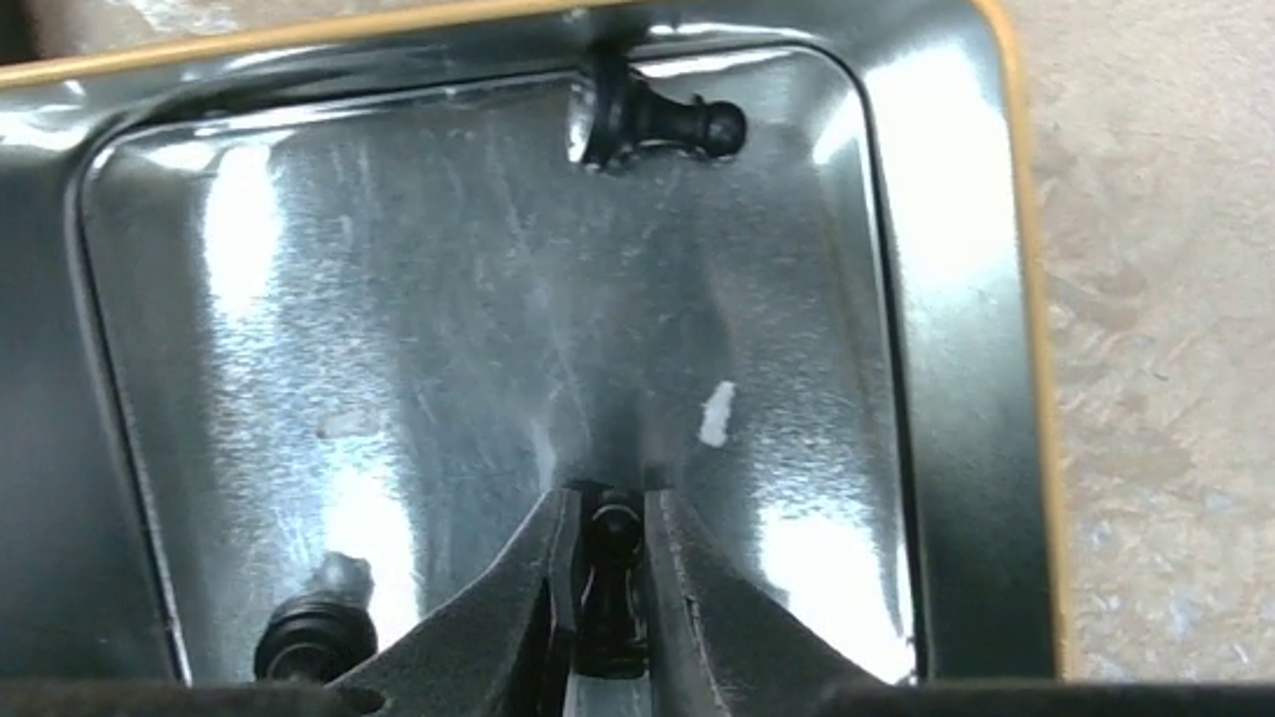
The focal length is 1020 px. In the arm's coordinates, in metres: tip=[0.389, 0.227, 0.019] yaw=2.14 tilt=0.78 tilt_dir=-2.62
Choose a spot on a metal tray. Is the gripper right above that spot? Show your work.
Metal tray: pixel (279, 314)
Where the gripper would land: (612, 506)
Offset right in the picture ≈ -0.048 m
Offset up in the picture ≈ 0.028 m
Picture right, in the arm's axes = (cos(yaw), sin(yaw)) = (cos(2.14), sin(2.14)) = (-0.539, 0.842)
Picture up, in the arm's axes = (-sin(yaw), cos(yaw)) = (-0.842, -0.539)
Move = offset right × picture right + offset up × picture up = -0.048 × (-0.539, 0.842) + 0.028 × (-0.842, -0.539) = (0.002, -0.056) m
Goal = tip + move = (0.389, 0.227) + (0.002, -0.056) = (0.391, 0.171) m
Distance to move = √(0.002² + (-0.056)²) = 0.056 m
Lined up (within 0.02 m)? 0.056 ≥ 0.02, so no
